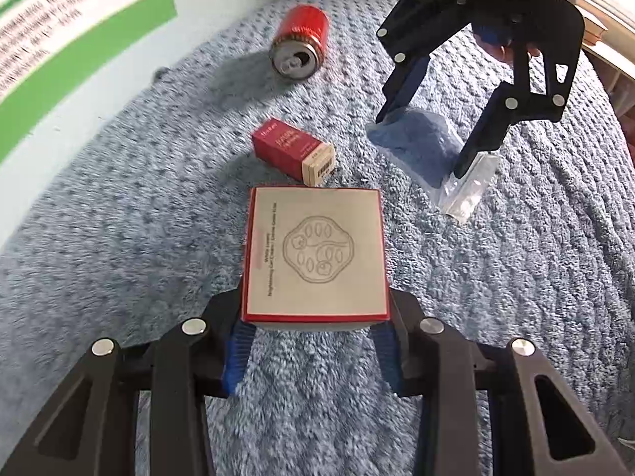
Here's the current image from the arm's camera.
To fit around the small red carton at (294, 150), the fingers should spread 4.0 centimeters.
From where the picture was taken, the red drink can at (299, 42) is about 30.6 centimeters away.
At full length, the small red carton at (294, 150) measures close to 7.4 centimeters.
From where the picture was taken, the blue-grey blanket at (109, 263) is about 21.7 centimeters away.
